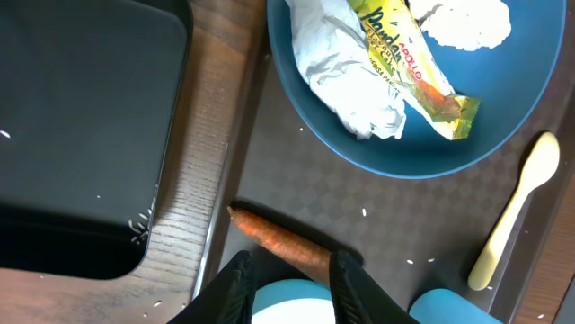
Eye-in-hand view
Distance from the jaw tips to the yellow spoon at column 540, row 166 along the approach axis?
A. 8.6 cm
B. 31.5 cm
C. 60.2 cm
D. 16.4 cm
D. 16.4 cm
What's the lateral misalignment of the brownish carrot at column 302, row 253 relative to the jaws?
1.0 cm right
How far does the camera sit from the brownish carrot at column 302, row 253?
A. 69.5 cm
B. 22.2 cm
C. 39.3 cm
D. 123.0 cm
B. 22.2 cm
My fingers vs the yellow spoon at column 540, row 166: how far apart, left to right?
A. 22.9 cm right
B. 22.9 cm left
A. 22.9 cm right
